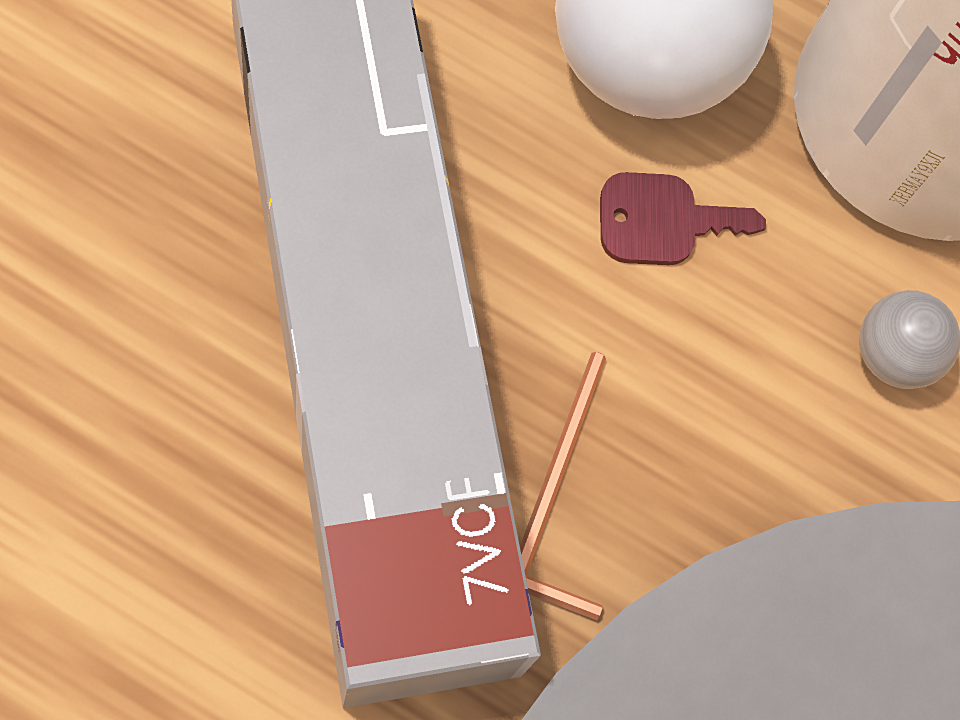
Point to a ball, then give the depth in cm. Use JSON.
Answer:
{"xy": [909, 339], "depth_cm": 43.4}

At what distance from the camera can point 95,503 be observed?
42.4 cm

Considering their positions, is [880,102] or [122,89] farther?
[122,89]

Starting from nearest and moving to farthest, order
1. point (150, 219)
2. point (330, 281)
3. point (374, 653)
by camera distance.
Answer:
point (374, 653), point (330, 281), point (150, 219)

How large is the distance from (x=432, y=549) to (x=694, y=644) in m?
0.07

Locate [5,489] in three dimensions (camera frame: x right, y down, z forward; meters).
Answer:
(-0.117, 0.032, 0.423)

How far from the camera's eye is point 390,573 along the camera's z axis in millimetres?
388

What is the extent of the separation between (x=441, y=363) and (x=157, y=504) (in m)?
0.08

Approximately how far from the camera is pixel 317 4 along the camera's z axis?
0.43m

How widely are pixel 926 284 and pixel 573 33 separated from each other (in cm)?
11.8

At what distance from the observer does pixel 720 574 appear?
416 mm

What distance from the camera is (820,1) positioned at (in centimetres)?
49.0

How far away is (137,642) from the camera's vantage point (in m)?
0.41

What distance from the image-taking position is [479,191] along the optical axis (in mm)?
461

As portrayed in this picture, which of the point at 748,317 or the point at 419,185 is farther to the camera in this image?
the point at 748,317

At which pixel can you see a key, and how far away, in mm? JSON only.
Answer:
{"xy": [662, 219], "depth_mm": 460}

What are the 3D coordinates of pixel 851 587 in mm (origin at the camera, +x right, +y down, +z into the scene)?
(91, 56, 422)

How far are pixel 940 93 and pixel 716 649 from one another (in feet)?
0.47

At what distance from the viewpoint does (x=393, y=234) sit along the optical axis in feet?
1.36
